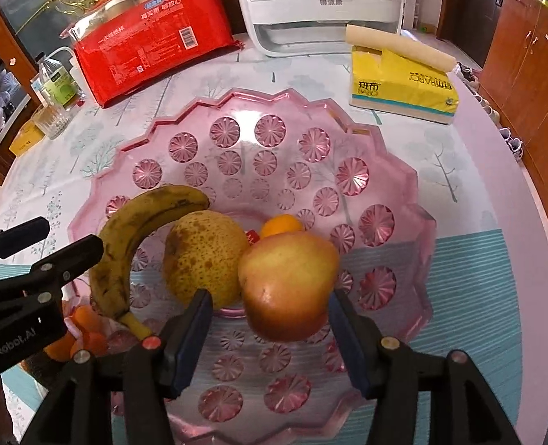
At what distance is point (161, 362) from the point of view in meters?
0.064

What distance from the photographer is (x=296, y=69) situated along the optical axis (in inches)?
12.89

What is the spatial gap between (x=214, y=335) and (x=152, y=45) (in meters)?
0.453

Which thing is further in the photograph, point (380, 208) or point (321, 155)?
point (321, 155)

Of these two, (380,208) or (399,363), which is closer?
(399,363)

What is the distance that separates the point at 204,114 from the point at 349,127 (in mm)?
132

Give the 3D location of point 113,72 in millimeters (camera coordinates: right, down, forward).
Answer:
(-288, -274, 322)

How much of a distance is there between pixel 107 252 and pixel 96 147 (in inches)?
11.01

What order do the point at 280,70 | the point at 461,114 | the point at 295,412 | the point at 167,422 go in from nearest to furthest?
the point at 167,422 → the point at 295,412 → the point at 461,114 → the point at 280,70

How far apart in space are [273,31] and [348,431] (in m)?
0.492

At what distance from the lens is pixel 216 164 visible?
229 millimetres

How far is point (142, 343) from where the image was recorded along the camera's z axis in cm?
6.9

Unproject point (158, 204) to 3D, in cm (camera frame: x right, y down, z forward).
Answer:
(-9.5, -1.5, 19.1)

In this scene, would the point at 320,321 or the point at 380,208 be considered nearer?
the point at 320,321

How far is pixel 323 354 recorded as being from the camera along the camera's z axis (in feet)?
0.447

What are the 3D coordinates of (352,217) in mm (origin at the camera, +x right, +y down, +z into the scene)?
(58, -4, 180)

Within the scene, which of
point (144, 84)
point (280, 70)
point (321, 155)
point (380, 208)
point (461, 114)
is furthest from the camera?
point (144, 84)

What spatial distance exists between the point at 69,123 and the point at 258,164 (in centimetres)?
52.9

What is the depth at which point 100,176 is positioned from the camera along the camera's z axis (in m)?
0.189

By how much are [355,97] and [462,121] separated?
160 mm

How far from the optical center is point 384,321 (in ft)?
0.409

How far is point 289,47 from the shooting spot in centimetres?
33.8

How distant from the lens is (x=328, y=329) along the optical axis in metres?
0.148
